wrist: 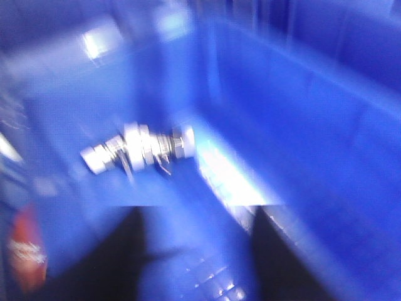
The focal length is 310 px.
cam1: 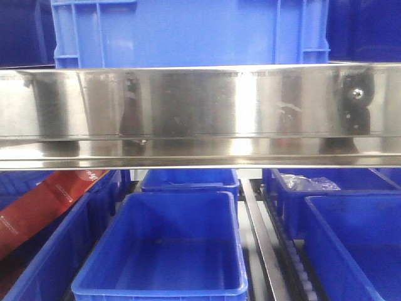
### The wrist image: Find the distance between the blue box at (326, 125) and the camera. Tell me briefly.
Its depth is about 35.0 cm.

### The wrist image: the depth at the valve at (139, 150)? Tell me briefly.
46.6 cm from the camera.

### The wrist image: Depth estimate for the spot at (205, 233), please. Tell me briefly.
The spot at (205, 233) sits about 38.6 cm away.

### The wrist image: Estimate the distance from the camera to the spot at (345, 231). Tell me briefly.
Around 35.7 cm.

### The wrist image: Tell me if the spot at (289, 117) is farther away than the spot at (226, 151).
no

